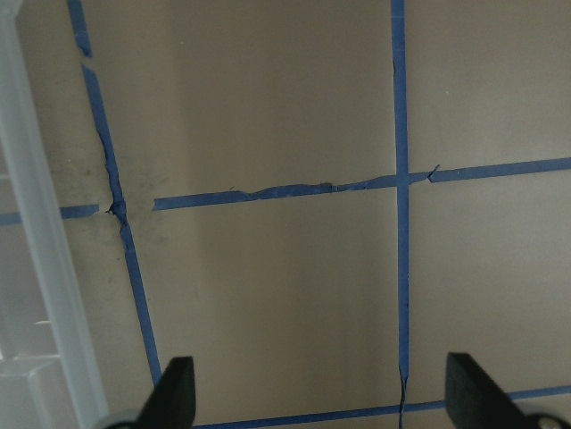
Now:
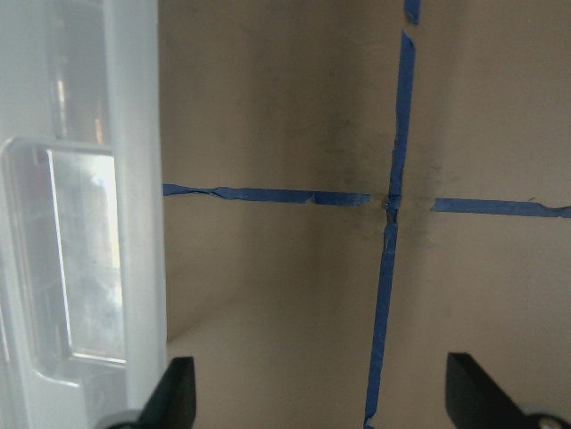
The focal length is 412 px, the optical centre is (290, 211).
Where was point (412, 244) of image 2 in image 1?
[147, 241]
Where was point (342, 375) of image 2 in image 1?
[125, 365]
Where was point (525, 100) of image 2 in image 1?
[199, 108]
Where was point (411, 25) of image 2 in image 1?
[87, 58]
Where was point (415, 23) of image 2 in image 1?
[90, 56]
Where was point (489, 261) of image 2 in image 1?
[215, 245]
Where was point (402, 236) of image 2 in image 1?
[137, 236]
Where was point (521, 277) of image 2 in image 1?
[245, 254]
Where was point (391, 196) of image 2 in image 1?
[116, 203]
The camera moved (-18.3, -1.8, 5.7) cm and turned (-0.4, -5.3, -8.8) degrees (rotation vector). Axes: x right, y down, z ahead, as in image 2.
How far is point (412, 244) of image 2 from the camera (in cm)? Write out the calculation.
In image 1: (147, 241)
Lens distortion: small
Corrected for the turn = (147, 241) rotated by (0.4, 5.3, 8.8) degrees = (186, 219)
Shift in x = 186 − 412 = -226 px
Pixels from centre = 186 − 290 = -104 px
Depth = (focal length × move right − pixels from centre × move ahead) ÷ shift = (412 × (-18.3) − (-104) × 5.7) ÷ (-226) = (-7539.6 − (-592.8)) ÷ (-226) = -6946.8 ÷ (-226) = 30.7 cm
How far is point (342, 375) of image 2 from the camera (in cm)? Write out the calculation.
In image 1: (125, 365)
Lens distortion: small
Corrected for the turn = (125, 365) rotated by (0.4, 5.3, 8.8) degrees = (148, 333)
Shift in x = 148 − 342 = -194 px
Pixels from centre = 148 − 290 = -142 px
Depth = (focal length × move right − pixels from centre × move ahead) ÷ shift = (412 × (-18.3) − (-142) × 5.7) ÷ (-194) = (-7539.6 − (-809.4)) ÷ (-194) = -6730.2 ÷ (-194) = 34.7 cm
